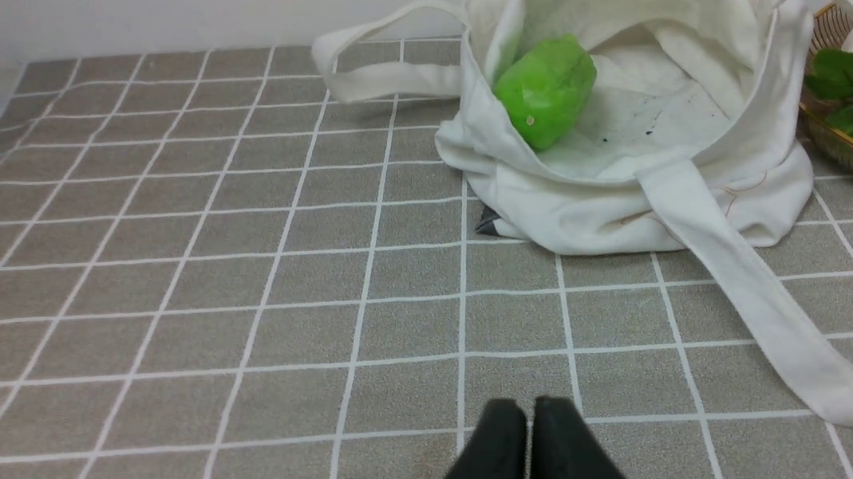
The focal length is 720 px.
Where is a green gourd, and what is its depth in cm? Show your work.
Pixel: (547, 89)
Edge pixels: (523, 56), (576, 122)
Apparent span = √((576 - 523)² + (122 - 56)²) = 85 px
Actual span ≈ 4.3 cm
Distance = focal length · actual span / apparent span = 720 · 4.3 / 85 = 36.4 cm
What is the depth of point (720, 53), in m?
0.405
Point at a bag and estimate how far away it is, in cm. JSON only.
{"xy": [630, 209], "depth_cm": 32.0}
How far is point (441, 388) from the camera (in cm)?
28.4
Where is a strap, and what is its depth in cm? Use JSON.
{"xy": [759, 313], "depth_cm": 27.3}
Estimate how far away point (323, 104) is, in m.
0.452
